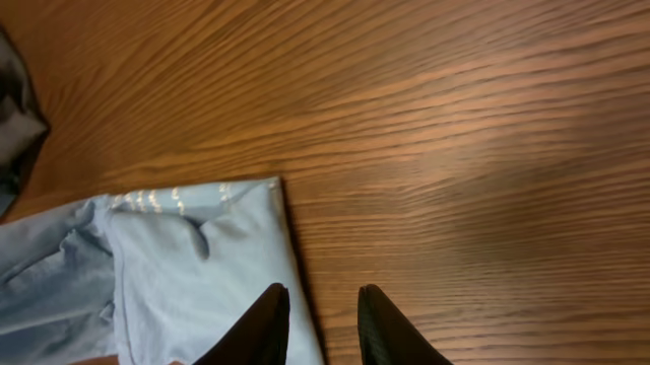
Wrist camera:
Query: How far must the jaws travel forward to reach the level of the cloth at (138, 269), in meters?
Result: ~0.200 meters.
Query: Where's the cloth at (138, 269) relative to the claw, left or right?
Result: Left.
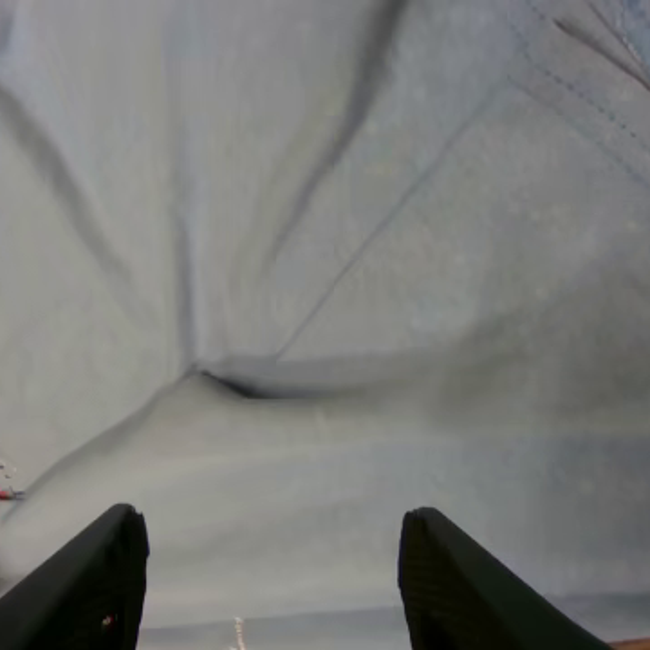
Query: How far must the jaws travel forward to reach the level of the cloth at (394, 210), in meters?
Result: ~0.112 meters.
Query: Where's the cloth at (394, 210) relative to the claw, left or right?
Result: Right.
